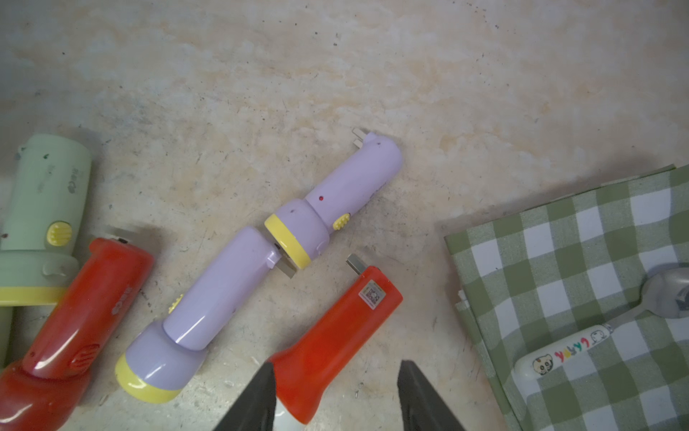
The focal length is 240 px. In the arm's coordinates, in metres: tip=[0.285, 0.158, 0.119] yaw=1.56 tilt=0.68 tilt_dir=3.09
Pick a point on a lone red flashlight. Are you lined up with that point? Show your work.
Lone red flashlight: at (335, 336)
Where the gripper would land if lowered straight down: (338, 331)
Gap right in the picture ≈ -0.001 m
Gap up in the picture ≈ -0.003 m
Picture right, in the arm's axes = (cos(yaw), sin(yaw)) = (cos(1.56), sin(1.56)) = (0.011, 1.000)
Picture up, in the arm's axes = (-sin(yaw), cos(yaw)) = (-1.000, 0.011)
Move = gap right × picture right + gap up × picture up = -0.001 × (0.011, 1.000) + (-0.003) × (-1.000, 0.011) = (0.003, -0.001) m
Target = tip + move = (0.285, 0.158) + (0.003, -0.001) = (0.288, 0.157) m
Length of the move = √(0.003² + (-0.001)²) = 0.003 m
Lined up (within 0.02 m)? 0.003 < 0.02, so yes
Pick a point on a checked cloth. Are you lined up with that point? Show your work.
Checked cloth: at (577, 242)
Where the gripper would land if lowered straight down: (338, 331)
Gap right in the picture ≈ 0.193 m
Gap up in the picture ≈ 0.063 m
Picture right, in the arm's axes = (cos(yaw), sin(yaw)) = (cos(1.56), sin(1.56)) = (0.011, 1.000)
Picture up, in the arm's axes = (-sin(yaw), cos(yaw)) = (-1.000, 0.011)
Move = gap right × picture right + gap up × picture up = 0.193 × (0.011, 1.000) + 0.063 × (-1.000, 0.011) = (-0.061, 0.194) m
Target = tip + move = (0.285, 0.158) + (-0.061, 0.194) = (0.224, 0.352) m
Length of the move = √((-0.061)² + 0.194²) = 0.203 m
Lined up (within 0.02 m)? 0.203 ≥ 0.02, so no
